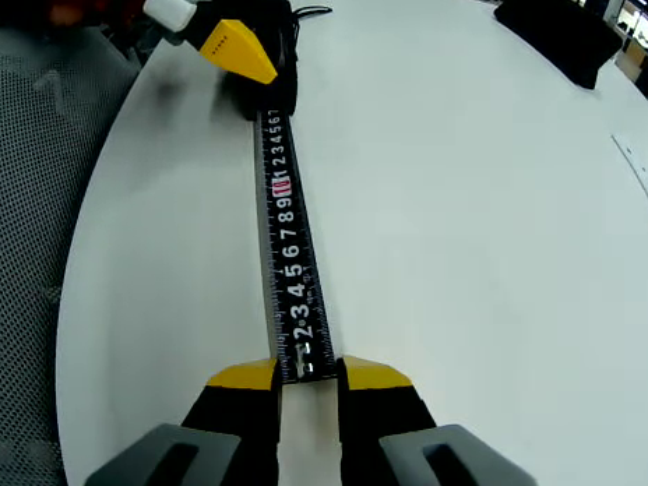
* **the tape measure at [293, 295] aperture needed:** 2 cm
